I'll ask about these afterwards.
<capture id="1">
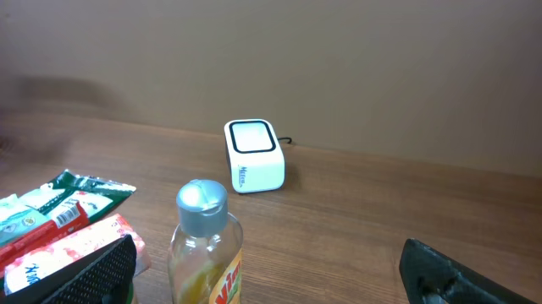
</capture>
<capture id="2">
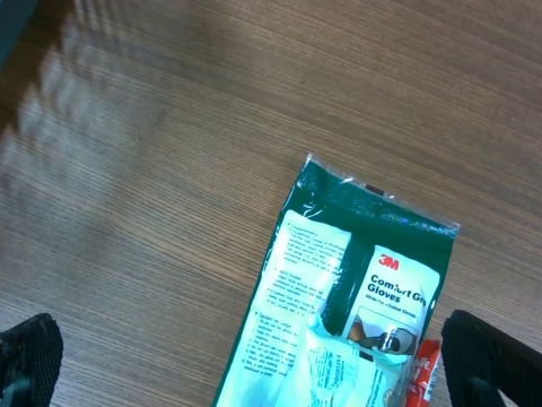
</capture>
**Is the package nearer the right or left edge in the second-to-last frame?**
left

